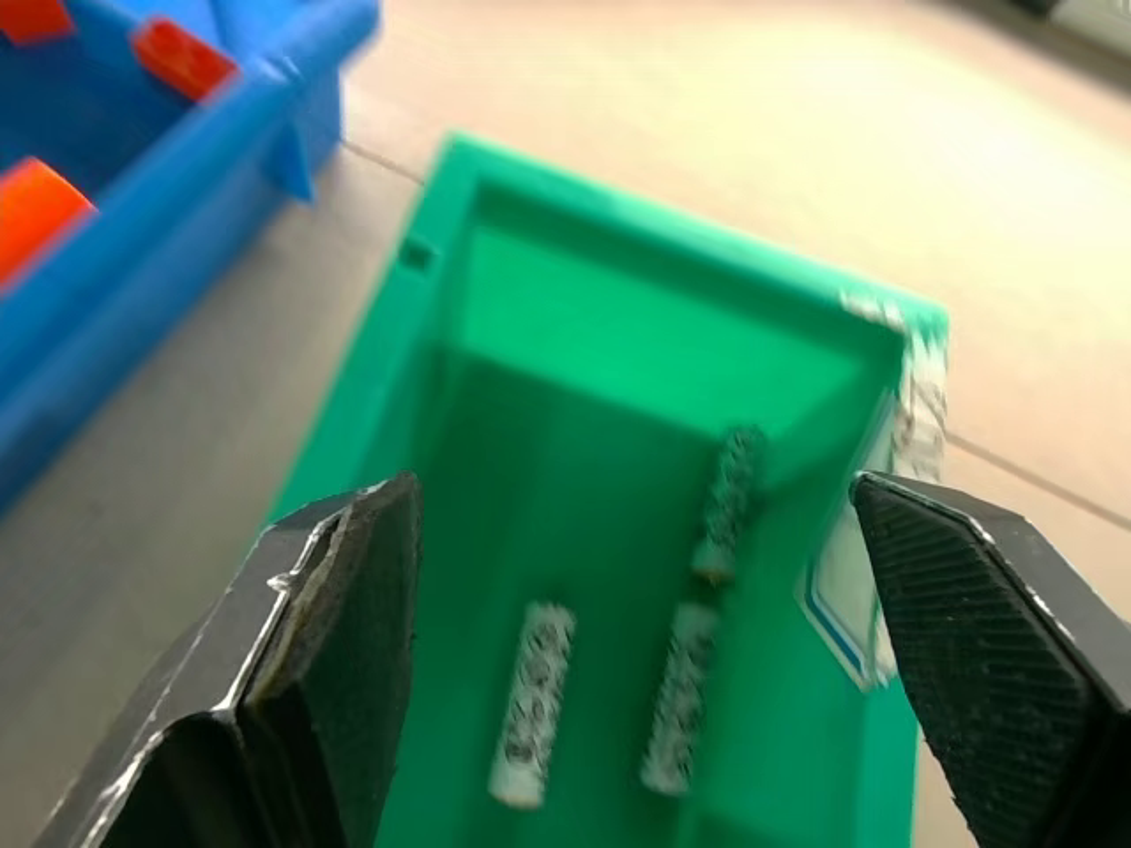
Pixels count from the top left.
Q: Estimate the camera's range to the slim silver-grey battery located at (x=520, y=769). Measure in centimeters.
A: 16.8 cm.
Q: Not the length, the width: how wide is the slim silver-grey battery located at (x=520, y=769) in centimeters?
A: 1.2 cm.
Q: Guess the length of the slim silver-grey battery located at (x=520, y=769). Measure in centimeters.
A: 4.8 cm.
